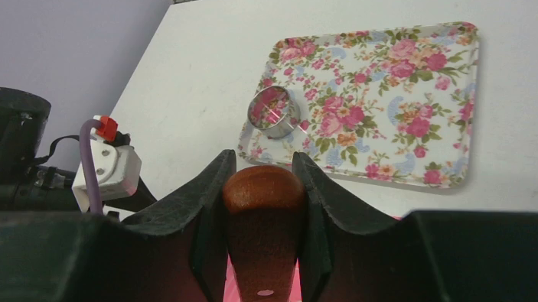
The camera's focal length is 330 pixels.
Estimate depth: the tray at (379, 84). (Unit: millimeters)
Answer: The tray at (379, 84) sits about 433 mm away.
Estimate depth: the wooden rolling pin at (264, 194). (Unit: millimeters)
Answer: The wooden rolling pin at (264, 194) sits about 98 mm away.
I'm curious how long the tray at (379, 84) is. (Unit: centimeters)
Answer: 30.1 cm, roughly.
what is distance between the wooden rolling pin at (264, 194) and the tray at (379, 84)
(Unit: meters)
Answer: Best guess: 0.372 m.
